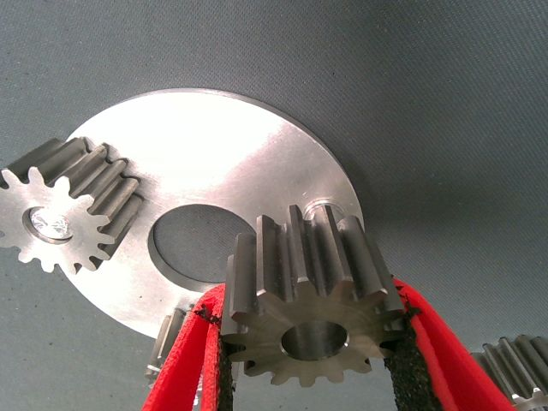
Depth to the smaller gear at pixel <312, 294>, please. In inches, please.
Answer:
2.6 in
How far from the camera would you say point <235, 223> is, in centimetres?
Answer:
14.1 cm
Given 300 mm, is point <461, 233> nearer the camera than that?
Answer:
yes
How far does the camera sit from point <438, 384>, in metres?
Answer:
0.062 m
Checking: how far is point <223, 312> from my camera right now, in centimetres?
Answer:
7.5 cm
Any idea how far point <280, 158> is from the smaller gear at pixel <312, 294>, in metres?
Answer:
0.062 m
